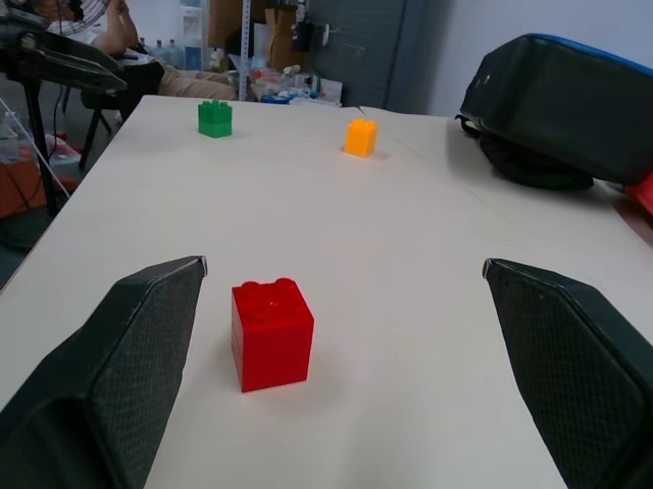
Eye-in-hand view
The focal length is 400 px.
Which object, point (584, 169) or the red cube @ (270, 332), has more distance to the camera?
point (584, 169)
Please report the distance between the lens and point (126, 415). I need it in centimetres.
6.1
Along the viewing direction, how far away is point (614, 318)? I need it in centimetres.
6.6
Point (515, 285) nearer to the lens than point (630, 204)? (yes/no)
Yes
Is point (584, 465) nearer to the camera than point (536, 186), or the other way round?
point (584, 465)
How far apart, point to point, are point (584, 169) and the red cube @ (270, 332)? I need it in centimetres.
46.4
